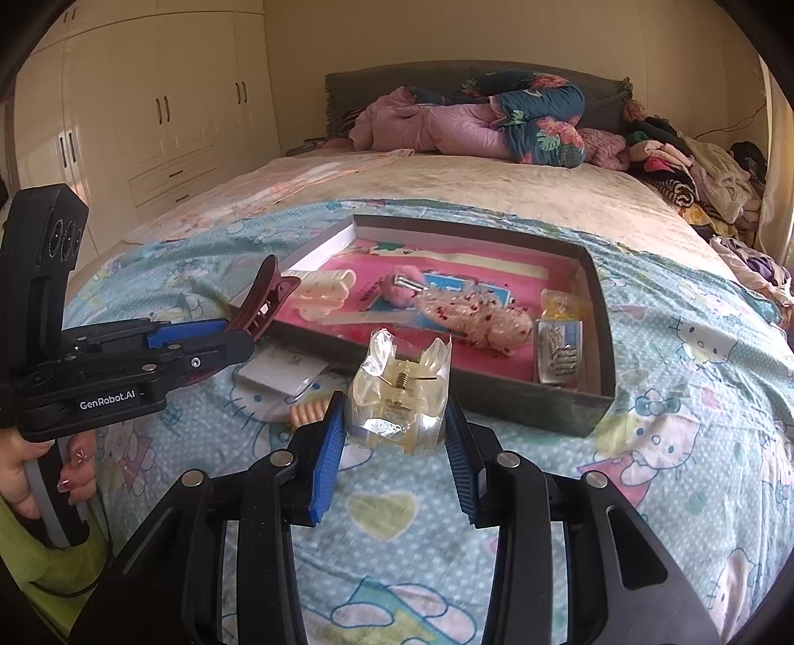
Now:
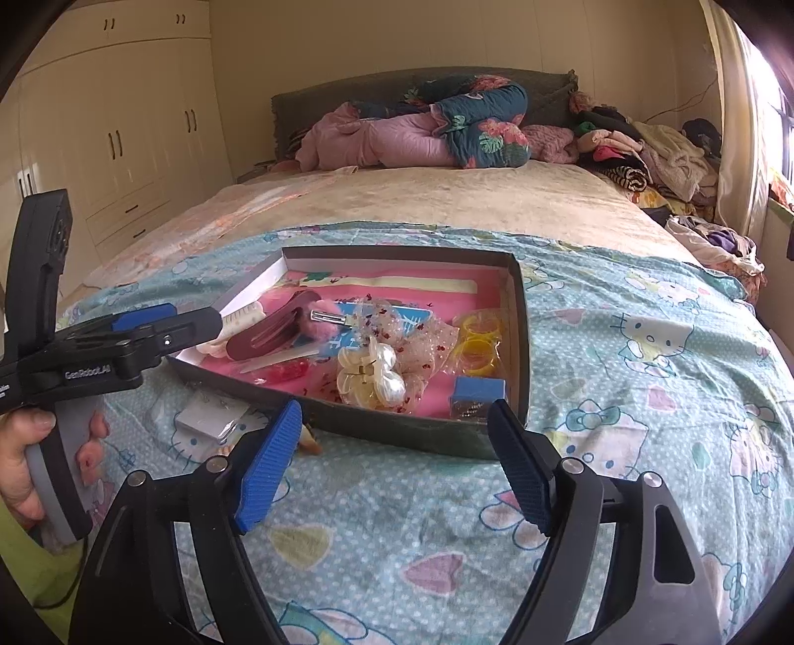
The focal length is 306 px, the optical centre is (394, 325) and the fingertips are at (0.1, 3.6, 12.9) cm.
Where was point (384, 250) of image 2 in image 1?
[457, 228]
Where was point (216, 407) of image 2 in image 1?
[287, 363]
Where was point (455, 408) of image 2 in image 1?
[541, 381]
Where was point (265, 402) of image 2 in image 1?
[344, 359]
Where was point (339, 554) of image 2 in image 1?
[424, 525]
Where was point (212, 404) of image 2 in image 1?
[282, 360]
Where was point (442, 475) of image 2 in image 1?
[535, 443]
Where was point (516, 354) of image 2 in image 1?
[593, 339]
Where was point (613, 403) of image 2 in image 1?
[673, 395]
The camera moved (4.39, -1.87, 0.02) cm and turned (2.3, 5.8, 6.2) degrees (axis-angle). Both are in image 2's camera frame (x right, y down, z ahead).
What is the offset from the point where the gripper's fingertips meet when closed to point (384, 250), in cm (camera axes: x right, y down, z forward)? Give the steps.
Same point in image 1: (457, 228)
Lens distortion: too large to triangulate
Depth by eye ≈ 35.7 cm
Right of the camera ≈ -1.2 cm
Down from the camera ≈ -8.9 cm
Offset = (right, down, depth) − fingertips = (-1.2, -8.9, 35.7) − (0.1, 3.6, 12.9) = (-1.3, -12.5, 22.8) cm
If I closed now, would that point be between the fingertips? no
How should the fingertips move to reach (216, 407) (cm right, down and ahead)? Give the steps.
Same point in image 1: (287, 363)
Lens distortion: too large to triangulate
Depth by eye ≈ 20.1 cm
Right of the camera ≈ -13.7 cm
Down from the camera ≈ 6.3 cm
Offset = (right, down, depth) − fingertips = (-13.7, 6.3, 20.1) − (0.1, 3.6, 12.9) = (-13.8, 2.7, 7.2) cm
If I closed now, would that point be between the fingertips? no
